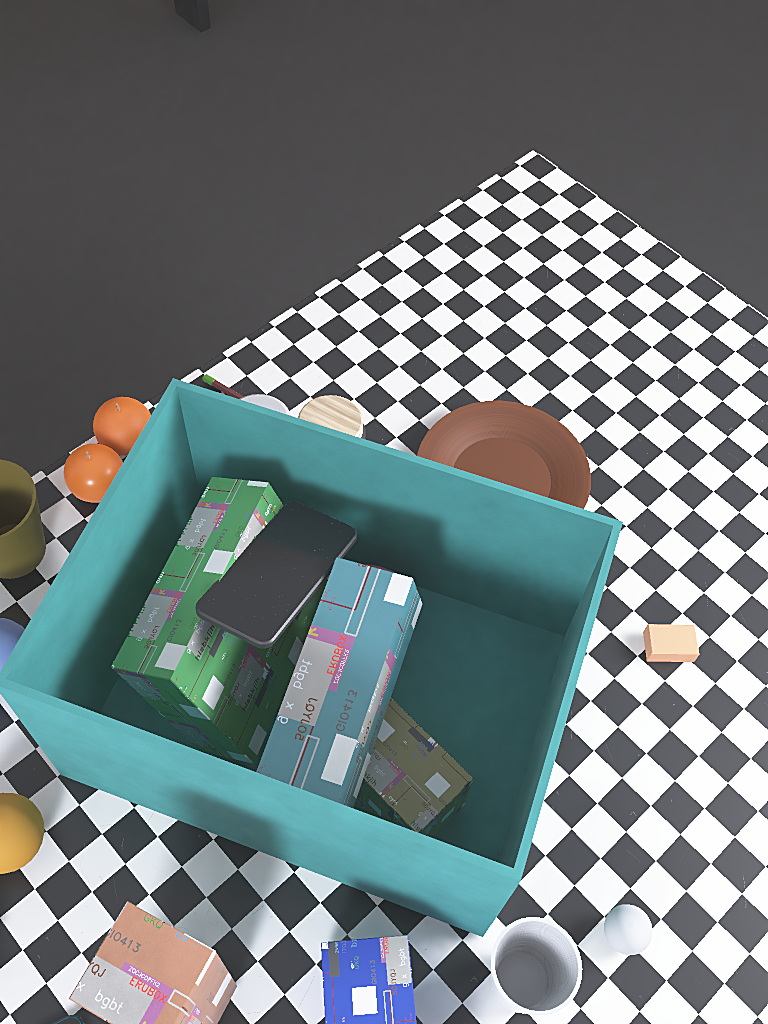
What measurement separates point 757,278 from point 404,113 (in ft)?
2.86

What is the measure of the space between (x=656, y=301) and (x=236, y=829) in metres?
0.79

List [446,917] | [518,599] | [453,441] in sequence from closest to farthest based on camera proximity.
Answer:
[446,917], [518,599], [453,441]

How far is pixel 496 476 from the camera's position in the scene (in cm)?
114.4

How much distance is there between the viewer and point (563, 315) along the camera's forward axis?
1.27 meters

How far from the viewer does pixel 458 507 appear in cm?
92.5

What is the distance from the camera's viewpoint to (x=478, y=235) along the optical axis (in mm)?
1330

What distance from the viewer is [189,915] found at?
2.986ft

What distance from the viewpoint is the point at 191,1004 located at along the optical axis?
2.387ft

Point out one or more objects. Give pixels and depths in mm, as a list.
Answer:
- ball [628, 929]: 880 mm
- phone [276, 574]: 892 mm

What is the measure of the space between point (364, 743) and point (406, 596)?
12.3 cm

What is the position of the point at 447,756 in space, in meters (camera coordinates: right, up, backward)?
(0.053, -0.206, -0.901)

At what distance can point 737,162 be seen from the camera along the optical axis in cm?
240.2

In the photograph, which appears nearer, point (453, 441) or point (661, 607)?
point (661, 607)

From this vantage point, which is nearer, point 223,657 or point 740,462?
point 223,657

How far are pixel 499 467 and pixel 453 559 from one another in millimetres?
183

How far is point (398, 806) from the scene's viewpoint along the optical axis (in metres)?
0.88

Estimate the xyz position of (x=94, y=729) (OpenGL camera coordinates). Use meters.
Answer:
(-0.212, -0.159, -0.785)
